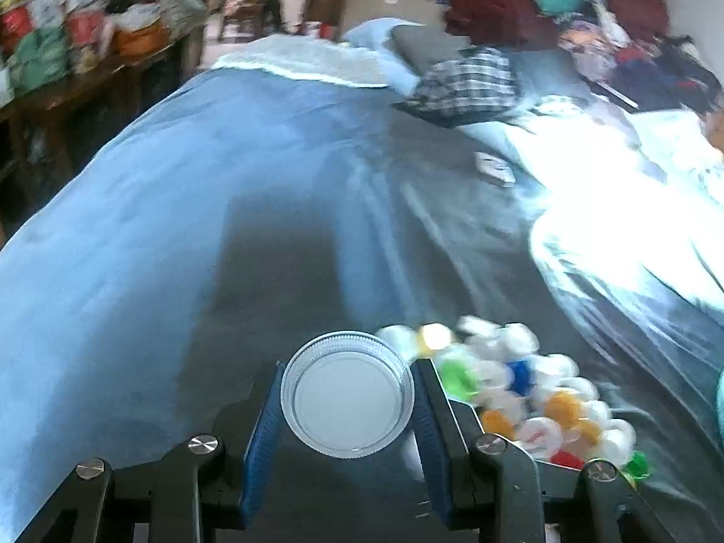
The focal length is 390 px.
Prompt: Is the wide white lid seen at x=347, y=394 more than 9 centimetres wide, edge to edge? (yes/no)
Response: No.

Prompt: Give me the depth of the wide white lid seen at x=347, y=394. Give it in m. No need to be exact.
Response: 0.11

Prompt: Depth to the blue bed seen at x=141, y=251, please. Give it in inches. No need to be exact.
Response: 12

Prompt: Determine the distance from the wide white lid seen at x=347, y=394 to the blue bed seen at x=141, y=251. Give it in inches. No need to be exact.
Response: 11

